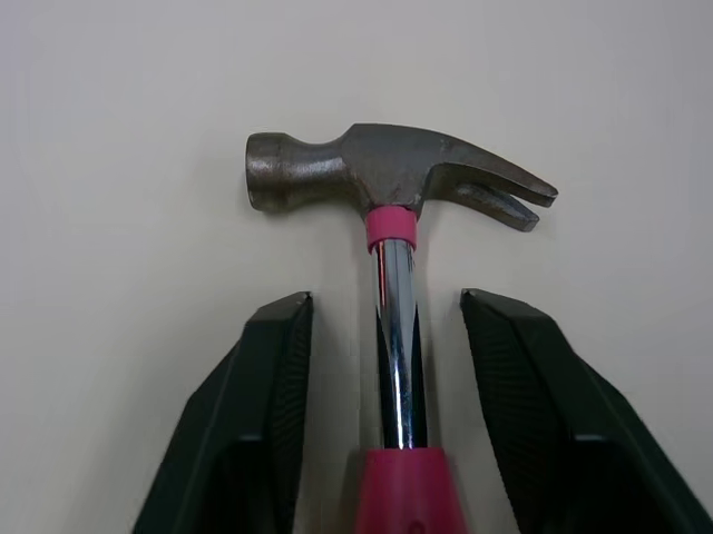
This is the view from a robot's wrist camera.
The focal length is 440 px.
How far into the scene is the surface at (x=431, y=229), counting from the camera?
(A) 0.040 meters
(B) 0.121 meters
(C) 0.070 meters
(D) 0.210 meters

B

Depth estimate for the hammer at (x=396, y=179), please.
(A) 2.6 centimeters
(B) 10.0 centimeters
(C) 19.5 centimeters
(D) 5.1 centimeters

B

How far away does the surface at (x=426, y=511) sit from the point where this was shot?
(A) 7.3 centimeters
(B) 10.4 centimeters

A

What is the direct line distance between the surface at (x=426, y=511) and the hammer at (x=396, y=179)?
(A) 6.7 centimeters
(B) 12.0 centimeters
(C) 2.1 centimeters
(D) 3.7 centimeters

A

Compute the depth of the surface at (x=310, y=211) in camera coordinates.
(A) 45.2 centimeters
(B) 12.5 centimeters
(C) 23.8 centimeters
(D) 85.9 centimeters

B

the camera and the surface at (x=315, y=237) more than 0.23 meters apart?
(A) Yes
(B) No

B

